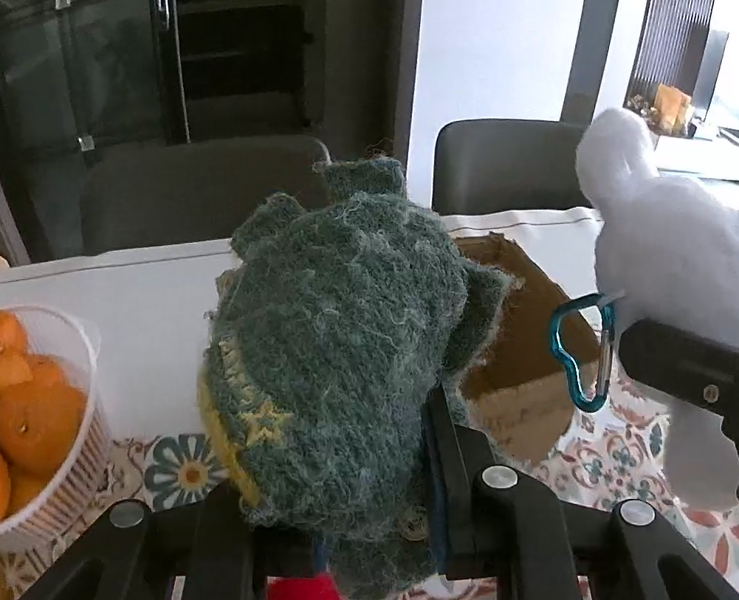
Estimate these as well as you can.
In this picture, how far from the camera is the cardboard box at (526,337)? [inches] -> 14.2in
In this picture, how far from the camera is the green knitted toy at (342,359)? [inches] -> 3.5in
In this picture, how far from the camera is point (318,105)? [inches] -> 60.2in
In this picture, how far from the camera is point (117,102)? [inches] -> 46.9in
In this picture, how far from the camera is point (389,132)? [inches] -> 57.9in
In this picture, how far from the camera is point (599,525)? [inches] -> 2.7in
